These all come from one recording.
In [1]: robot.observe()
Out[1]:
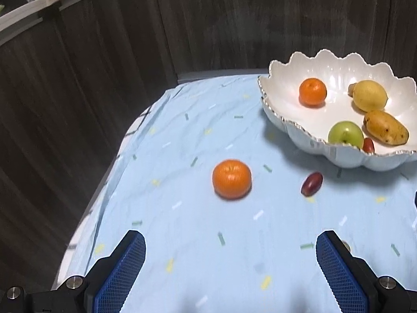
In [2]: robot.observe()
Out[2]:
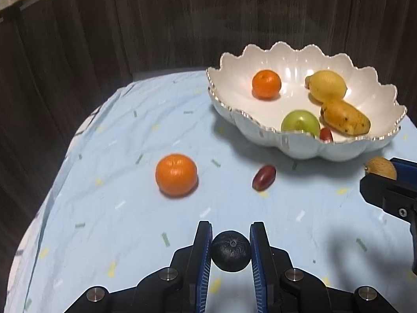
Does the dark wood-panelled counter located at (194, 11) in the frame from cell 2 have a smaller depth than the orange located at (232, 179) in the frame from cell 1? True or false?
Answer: False
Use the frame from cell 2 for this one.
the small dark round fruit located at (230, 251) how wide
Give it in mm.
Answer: 20
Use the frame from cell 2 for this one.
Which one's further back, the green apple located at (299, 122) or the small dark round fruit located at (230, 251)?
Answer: green apple
